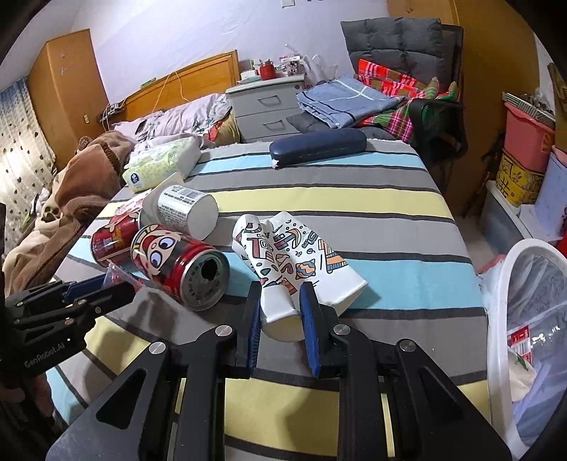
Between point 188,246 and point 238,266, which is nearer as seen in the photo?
point 188,246

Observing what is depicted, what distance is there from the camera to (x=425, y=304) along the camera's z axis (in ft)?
0.401

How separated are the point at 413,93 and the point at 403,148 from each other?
0.403 m

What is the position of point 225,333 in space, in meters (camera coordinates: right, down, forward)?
(-0.020, 0.037, 0.074)

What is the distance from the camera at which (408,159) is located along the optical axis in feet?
0.857

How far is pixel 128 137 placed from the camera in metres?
0.753

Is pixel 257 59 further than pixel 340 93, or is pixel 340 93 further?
pixel 257 59

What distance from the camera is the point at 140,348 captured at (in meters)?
0.135

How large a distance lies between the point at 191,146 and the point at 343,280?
1.147 ft

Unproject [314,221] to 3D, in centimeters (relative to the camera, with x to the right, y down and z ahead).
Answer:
(3.5, -1.2, 20.4)

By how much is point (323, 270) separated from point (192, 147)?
337 mm

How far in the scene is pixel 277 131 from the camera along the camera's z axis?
1.021 metres

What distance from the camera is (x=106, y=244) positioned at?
180mm

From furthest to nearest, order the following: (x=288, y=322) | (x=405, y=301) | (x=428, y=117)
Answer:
(x=428, y=117) → (x=405, y=301) → (x=288, y=322)

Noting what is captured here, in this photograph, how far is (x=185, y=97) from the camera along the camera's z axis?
122.3 centimetres

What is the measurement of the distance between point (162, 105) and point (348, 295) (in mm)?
1790

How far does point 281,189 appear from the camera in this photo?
0.254m

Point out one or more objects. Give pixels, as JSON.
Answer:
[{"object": "white trash bin", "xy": [531, 318]}, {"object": "crushed patterned paper cup", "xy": [283, 269]}]
